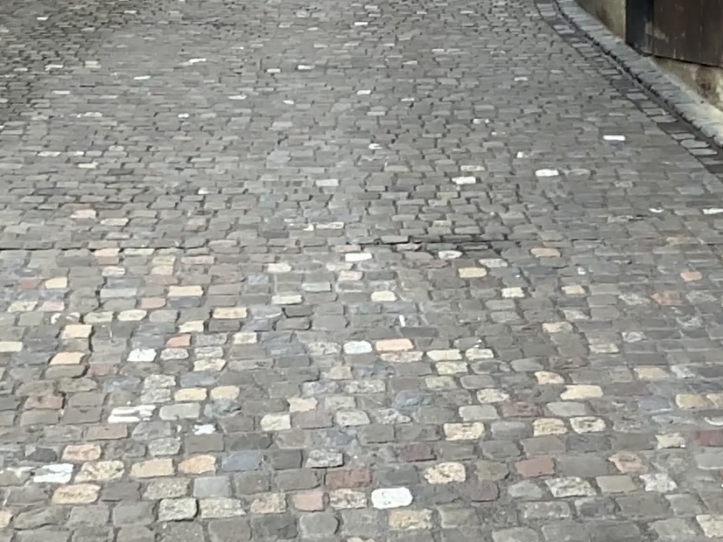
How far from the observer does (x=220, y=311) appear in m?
4.11

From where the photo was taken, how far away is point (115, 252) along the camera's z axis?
4625mm

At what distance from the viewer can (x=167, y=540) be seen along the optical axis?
2885mm

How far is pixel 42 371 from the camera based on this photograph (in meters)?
3.73

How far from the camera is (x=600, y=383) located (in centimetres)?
359

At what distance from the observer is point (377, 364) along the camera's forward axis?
373cm

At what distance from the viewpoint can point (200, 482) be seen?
10.3 ft
